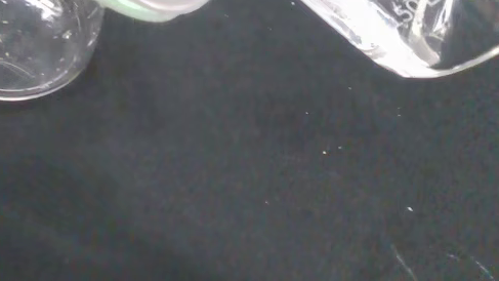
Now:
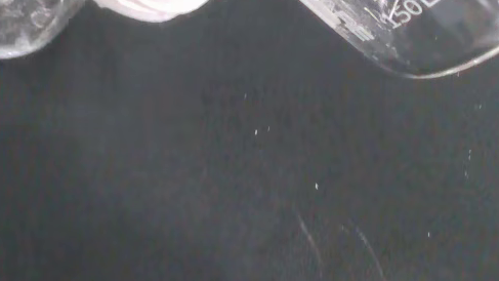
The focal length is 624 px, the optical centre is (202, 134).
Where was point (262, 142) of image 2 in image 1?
[333, 162]
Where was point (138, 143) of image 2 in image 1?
[184, 173]
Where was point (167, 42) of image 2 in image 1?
[208, 65]
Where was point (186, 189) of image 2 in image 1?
[246, 221]
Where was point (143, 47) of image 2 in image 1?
[182, 73]
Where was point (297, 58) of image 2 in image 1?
[365, 69]
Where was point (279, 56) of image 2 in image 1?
[342, 69]
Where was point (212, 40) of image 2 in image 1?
[260, 59]
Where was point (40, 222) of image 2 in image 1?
[75, 267]
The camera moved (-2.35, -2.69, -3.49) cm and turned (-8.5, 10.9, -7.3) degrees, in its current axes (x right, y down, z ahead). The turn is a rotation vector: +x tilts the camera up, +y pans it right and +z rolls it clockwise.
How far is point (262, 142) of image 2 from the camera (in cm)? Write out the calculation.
In image 1: (333, 162)
Lens distortion: small
Without the rotation = (333, 162) rotated by (8.5, -10.9, 7.3) degrees = (214, 78)
Shift in y = 78 - 142 = -64 px
Pixels from centre = 78 - 134 = -56 px
Depth = (focal length * move down - pixels from centre * move ahead) / shift = (624 * (-2.69) - (-56) * (-3.49)) / (-64) = (-1678.56 - 195.44) / (-64) = -1874 / (-64) = 29.3 cm
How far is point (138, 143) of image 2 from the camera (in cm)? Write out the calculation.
In image 1: (184, 173)
Lens distortion: small
Without the rotation = (184, 173) rotated by (8.5, -10.9, 7.3) degrees = (64, 70)
Shift in x = 64 - 138 = -74 px
Pixels from centre = 64 - 202 = -138 px
Depth = (focal length * move right - pixels from centre * move ahead) / shift = (624 * (-2.35) - (-138) * (-3.49)) / (-74) = (-1466.4 - 481.62) / (-74) = -1948.02 / (-74) = 26.3 cm
